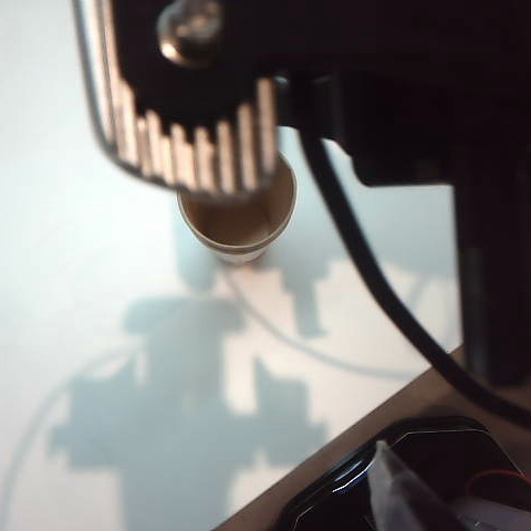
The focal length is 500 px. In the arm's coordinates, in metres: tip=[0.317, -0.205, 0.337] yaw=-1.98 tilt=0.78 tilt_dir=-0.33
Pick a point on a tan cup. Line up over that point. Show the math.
Tan cup: at (237, 231)
Going straight down, the gripper lands at: (240, 423)
Offset right in the picture ~ -0.004 m
Offset up in the picture ~ 0.149 m
Picture right, in the arm's axes = (cos(yaw), sin(yaw)) = (cos(-1.98), sin(-1.98)) = (-0.398, -0.917)
Picture up, in the arm's axes = (-sin(yaw), cos(yaw)) = (0.917, -0.398)
Move = offset right * picture right + offset up * picture up = -0.004 * (-0.398, -0.917) + 0.149 * (0.917, -0.398) = (0.138, -0.056) m
New position = tip + move = (0.317, -0.205) + (0.138, -0.056) = (0.455, -0.261) m
Length of the move = sqrt(0.138**2 + (-0.056)**2) = 0.149 m
Lined up before the move (within 0.02 m)? 0.149 >= 0.02, so no
